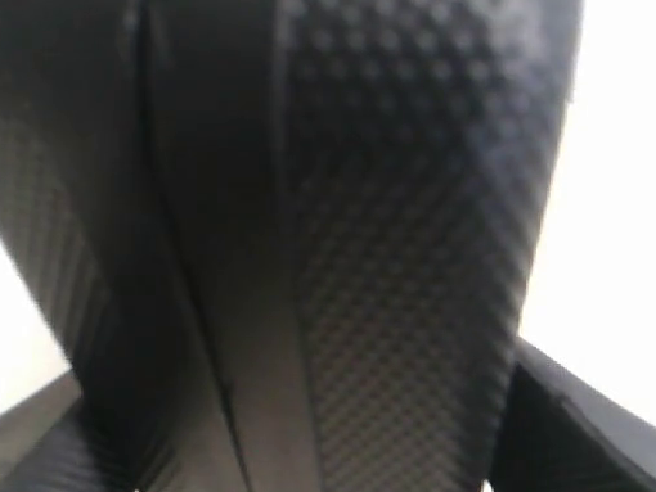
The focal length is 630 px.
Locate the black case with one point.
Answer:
(414, 203)

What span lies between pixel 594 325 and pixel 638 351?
3.5cm

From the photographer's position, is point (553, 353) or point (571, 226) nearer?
point (553, 353)

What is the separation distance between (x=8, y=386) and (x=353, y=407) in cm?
19.0

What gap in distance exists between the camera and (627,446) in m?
0.08

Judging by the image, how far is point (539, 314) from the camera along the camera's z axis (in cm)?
38.0

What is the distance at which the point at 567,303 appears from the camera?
1.305 feet

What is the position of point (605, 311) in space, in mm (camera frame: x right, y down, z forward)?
(174, 41, 411)

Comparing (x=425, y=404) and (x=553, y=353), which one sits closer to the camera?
(x=425, y=404)

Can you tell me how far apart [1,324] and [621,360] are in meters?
0.34

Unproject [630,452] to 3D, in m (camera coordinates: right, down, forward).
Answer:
(0.036, 0.024, 0.078)

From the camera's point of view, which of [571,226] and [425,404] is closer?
[425,404]

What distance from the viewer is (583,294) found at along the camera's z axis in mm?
410

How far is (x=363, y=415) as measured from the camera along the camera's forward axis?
6.9 centimetres

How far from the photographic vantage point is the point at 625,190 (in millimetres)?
493

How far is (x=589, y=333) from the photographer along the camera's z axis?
39.4 centimetres

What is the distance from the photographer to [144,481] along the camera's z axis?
97mm

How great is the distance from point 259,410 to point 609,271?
0.41 m
